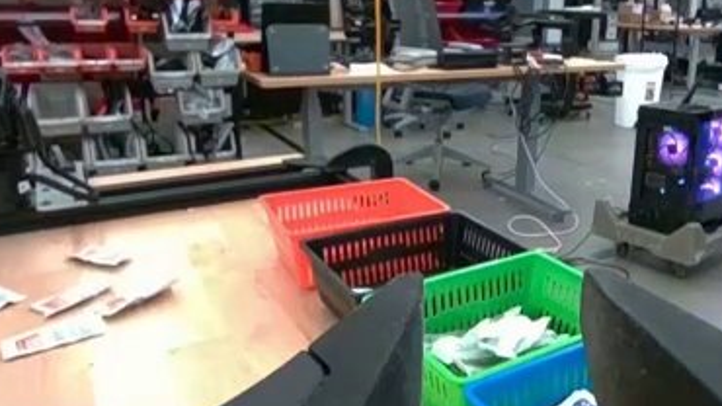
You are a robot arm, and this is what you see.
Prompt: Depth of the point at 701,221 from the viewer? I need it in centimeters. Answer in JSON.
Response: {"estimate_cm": 237.0}

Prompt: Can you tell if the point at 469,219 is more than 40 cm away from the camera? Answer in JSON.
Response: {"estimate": true}

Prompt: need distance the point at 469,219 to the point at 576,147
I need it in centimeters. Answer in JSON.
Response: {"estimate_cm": 389.2}

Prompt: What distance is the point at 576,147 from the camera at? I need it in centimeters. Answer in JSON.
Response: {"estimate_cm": 416.9}

